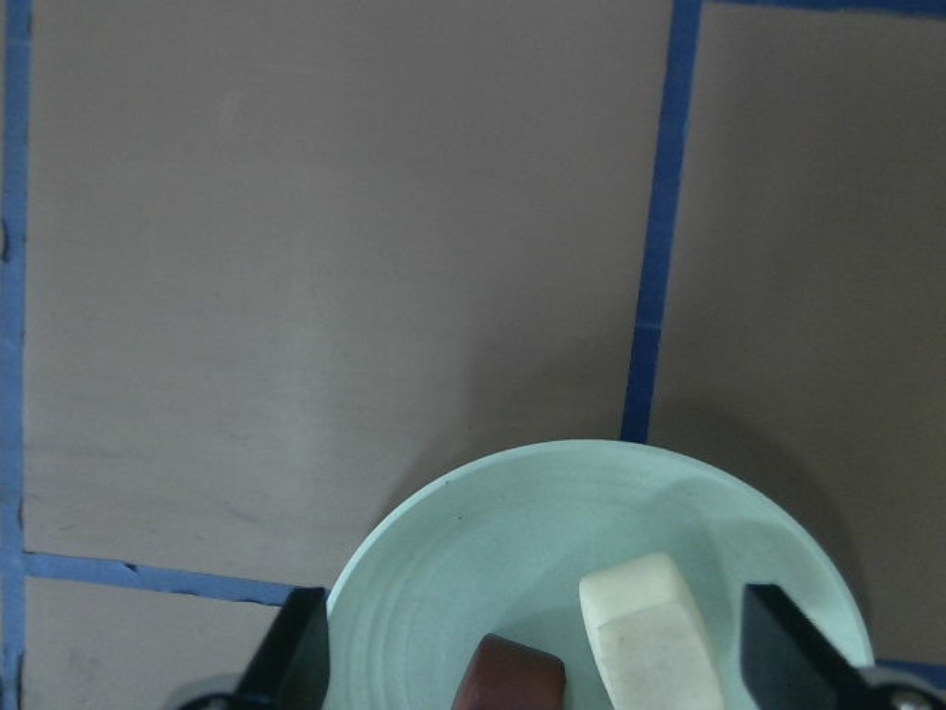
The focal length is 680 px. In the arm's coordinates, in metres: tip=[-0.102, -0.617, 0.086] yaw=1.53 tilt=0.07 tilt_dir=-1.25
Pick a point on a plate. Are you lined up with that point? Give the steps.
Plate: at (488, 550)
Going straight down, the gripper lands at: (528, 484)
Gap right in the image ~ -0.015 m
Gap up in the image ~ -0.028 m
Image right, in the arm's axes = (cos(yaw), sin(yaw)) = (cos(1.53), sin(1.53)) = (0.041, 0.999)
Image up, in the arm's axes = (-sin(yaw), cos(yaw)) = (-0.999, 0.041)
Move = gap right * image right + gap up * image up = -0.015 * (0.041, 0.999) + (-0.028) * (-0.999, 0.041) = (0.027, -0.016) m
Goal = tip + move = (-0.102, -0.617) + (0.027, -0.016) = (-0.075, -0.633) m
Distance to move = sqrt(0.027**2 + (-0.016)**2) = 0.031 m
Lined up (within 0.02 m)? 0.031 >= 0.02, so no
